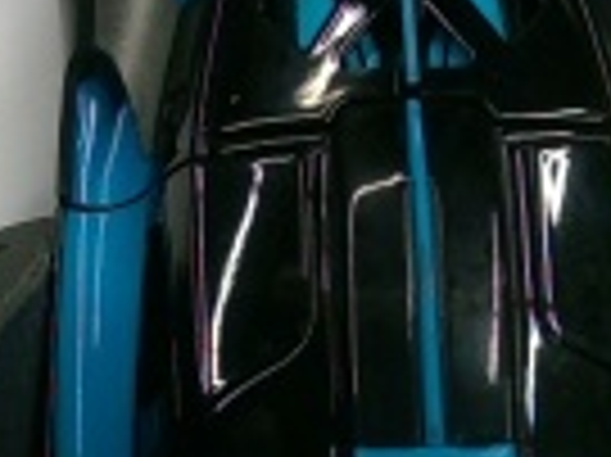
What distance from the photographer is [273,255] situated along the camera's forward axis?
0.243ft

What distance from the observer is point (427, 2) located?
0.254ft

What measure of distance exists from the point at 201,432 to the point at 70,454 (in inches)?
0.40

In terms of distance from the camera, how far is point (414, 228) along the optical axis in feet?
0.239

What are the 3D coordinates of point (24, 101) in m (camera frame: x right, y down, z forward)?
(-0.034, -0.015, 0.119)

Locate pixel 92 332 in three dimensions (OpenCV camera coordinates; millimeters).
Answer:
(-16, 8, 76)

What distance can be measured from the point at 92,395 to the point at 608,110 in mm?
45

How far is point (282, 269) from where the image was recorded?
0.242ft

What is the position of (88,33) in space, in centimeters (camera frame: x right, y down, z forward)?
(-1.8, -1.6, 8.0)

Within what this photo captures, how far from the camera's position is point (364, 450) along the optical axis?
6.9 cm

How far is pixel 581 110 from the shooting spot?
0.251 ft

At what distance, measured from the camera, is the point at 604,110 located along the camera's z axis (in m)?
0.077

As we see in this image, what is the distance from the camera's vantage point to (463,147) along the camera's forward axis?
0.244ft

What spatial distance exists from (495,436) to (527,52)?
0.030 m

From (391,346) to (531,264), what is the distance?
0.49 inches

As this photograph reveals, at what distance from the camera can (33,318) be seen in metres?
0.075
